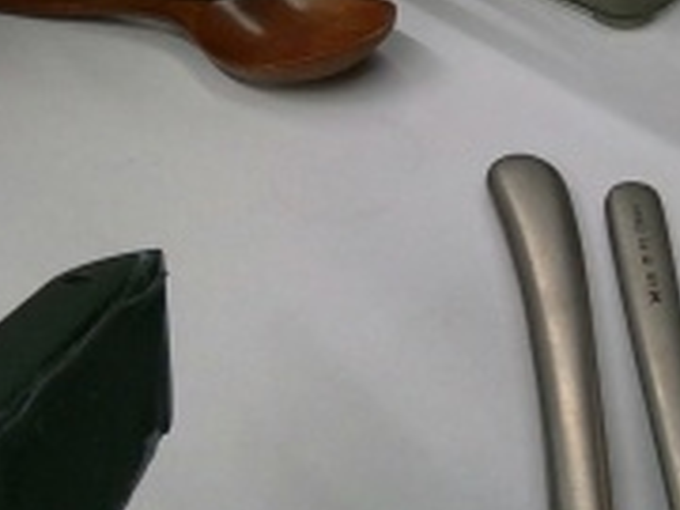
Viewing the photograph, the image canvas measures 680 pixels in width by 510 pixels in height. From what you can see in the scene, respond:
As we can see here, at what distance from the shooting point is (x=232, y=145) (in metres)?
0.226

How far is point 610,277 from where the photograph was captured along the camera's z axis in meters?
0.175

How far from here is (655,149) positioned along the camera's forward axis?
0.198 meters

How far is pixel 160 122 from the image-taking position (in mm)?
238

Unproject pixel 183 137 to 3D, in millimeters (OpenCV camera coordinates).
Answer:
(-43, -33, 232)

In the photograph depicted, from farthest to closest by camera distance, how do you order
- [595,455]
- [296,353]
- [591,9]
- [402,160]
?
[591,9]
[402,160]
[296,353]
[595,455]

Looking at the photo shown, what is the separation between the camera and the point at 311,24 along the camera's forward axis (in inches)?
9.10

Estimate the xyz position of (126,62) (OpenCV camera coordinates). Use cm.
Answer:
(-6.6, -6.0, 26.2)

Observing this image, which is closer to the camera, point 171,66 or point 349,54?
point 349,54

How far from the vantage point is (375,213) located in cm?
19.9

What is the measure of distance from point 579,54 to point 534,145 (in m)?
0.041

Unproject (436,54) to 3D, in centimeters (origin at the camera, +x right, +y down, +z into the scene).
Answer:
(2.9, -5.9, 23.9)

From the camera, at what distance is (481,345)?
169 millimetres

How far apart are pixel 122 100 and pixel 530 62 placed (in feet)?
0.394

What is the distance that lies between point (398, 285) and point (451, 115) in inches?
2.33

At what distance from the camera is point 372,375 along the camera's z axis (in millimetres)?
169

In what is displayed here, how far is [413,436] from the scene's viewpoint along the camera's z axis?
15.8 centimetres

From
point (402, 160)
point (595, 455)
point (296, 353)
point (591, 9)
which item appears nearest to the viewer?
point (595, 455)

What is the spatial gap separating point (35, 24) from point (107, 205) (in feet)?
0.340

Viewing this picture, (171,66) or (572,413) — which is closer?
(572,413)

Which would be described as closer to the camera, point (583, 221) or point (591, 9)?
point (583, 221)

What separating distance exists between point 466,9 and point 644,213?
10.1 centimetres

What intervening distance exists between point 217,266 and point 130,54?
0.101 metres
